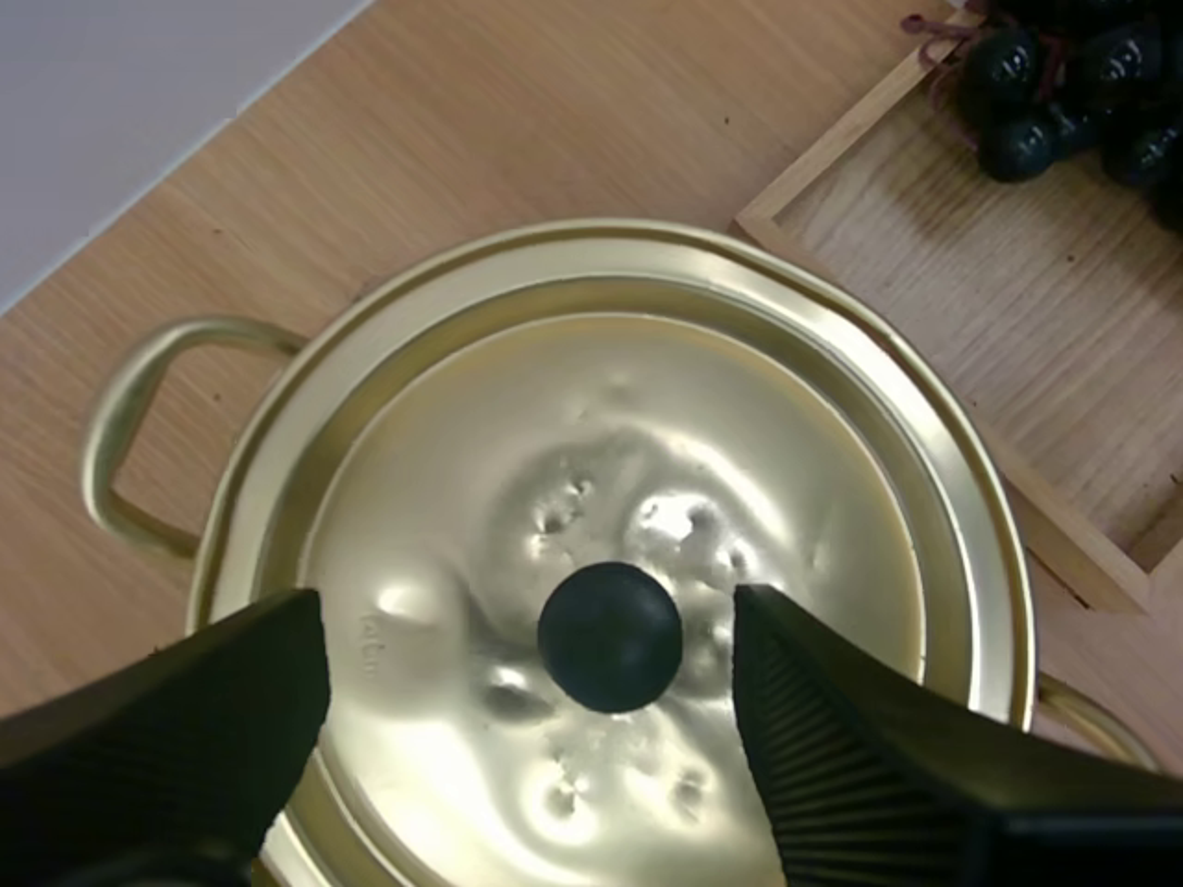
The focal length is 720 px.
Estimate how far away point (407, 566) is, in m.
0.149
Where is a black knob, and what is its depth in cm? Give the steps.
Pixel: (610, 636)
Edge pixels: (559, 584), (665, 690)
Apparent size = √((665 − 559)² + (690 − 584)²) = 150 px
Physical size ≈ 2.5 cm
Distance from the camera = focal length × physical size / apparent size = 720 × 2.5 / 150 = 12.0 cm
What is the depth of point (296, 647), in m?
0.106
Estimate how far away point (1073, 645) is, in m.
0.218
